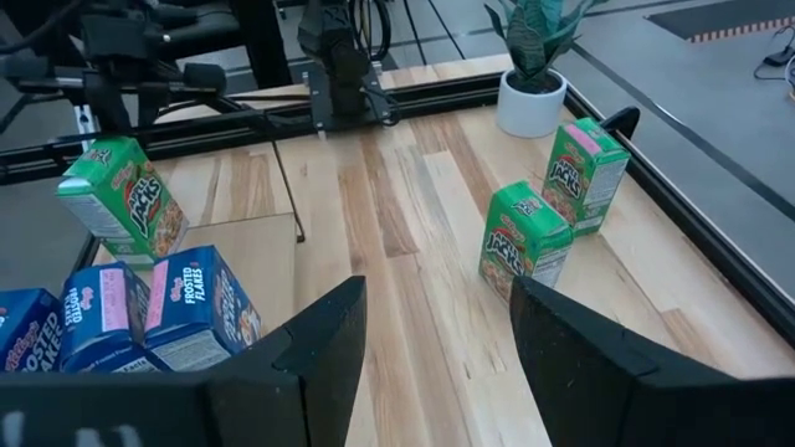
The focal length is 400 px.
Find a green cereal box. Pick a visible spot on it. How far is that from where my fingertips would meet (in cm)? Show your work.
Where the fingertips would meet: pixel (441, 295), depth: about 10.9 cm
Green cereal box: pixel (114, 194), depth: about 38.7 cm
Ahead = object depth - fingertip depth = 38.7 - 10.9 = 27.8 cm
Right of the fingertips: about -29.0 cm
Down from the fingertips: about -5.0 cm
Distance = sqrt(ahead^2 + right^2 + down^2) = sqrt(27.8^2 + (-29.0)^2 + (-5.0)^2) = 40.5 cm
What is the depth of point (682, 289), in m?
0.436
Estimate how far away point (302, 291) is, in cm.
46.4
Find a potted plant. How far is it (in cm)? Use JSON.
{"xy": [539, 35], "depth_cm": 54.4}
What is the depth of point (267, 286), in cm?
41.9
